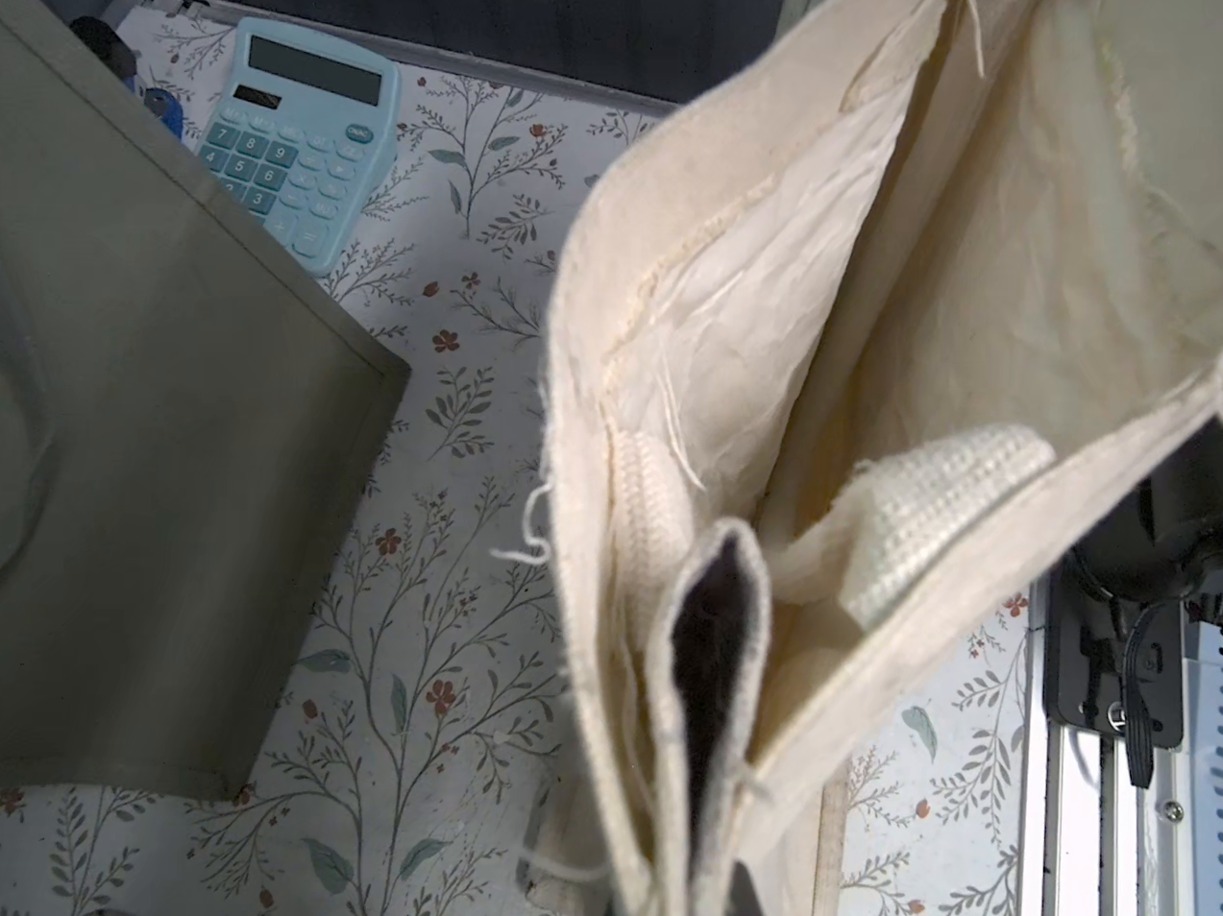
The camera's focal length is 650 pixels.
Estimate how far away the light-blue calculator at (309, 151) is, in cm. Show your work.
Real span: about 12.2 cm
Edges: (213, 122), (385, 175)
Span in the image = sqrt((385 - 213)^2 + (175 - 122)^2) = 180 px
Distance = focal length * real span / span in the image = 650 * 12.2 / 180 = 44.1 cm
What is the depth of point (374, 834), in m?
0.330
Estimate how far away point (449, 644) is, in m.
0.360
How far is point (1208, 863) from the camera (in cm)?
34.1
